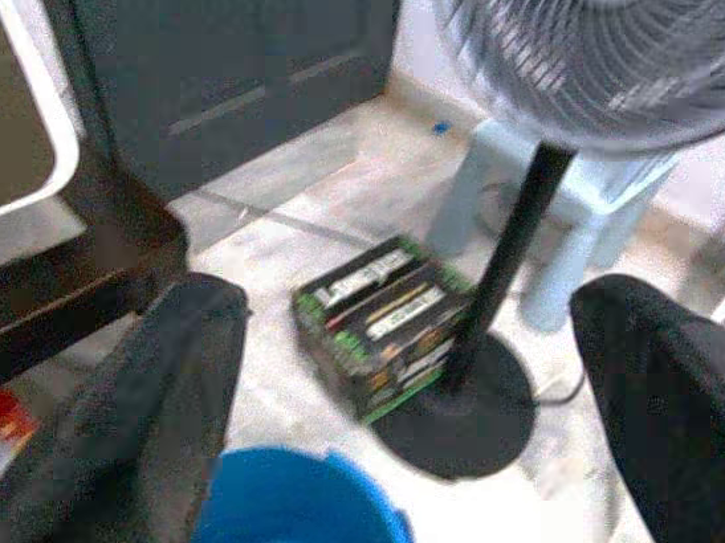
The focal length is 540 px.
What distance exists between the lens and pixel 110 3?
0.800 m

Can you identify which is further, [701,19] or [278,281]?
[278,281]

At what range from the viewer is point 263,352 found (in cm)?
87.2

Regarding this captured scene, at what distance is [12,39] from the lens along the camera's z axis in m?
0.288

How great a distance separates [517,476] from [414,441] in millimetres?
157

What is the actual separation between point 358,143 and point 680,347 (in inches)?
47.94

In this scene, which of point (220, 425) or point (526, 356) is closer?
point (220, 425)

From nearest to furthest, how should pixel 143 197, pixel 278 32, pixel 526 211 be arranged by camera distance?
pixel 143 197 → pixel 526 211 → pixel 278 32

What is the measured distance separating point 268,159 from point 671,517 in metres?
1.176

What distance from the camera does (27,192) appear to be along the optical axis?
32.3 centimetres

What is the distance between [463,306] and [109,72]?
66.1 centimetres

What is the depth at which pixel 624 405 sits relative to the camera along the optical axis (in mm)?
83

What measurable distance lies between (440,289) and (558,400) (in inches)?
10.85

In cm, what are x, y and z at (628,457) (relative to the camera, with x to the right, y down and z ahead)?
(4.0, 2.8, 8.2)

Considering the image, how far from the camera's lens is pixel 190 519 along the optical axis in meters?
0.075

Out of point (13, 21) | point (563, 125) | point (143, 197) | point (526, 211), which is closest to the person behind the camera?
point (13, 21)

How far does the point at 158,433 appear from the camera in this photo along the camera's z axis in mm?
63

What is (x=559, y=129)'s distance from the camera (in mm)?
375

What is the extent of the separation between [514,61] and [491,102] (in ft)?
0.107

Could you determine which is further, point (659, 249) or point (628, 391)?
point (659, 249)

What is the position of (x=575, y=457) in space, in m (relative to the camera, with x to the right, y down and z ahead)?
(0.318, 0.278, 0.803)

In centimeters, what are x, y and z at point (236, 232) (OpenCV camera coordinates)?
(-24.1, -7.5, 103.9)

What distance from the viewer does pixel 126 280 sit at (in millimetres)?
434
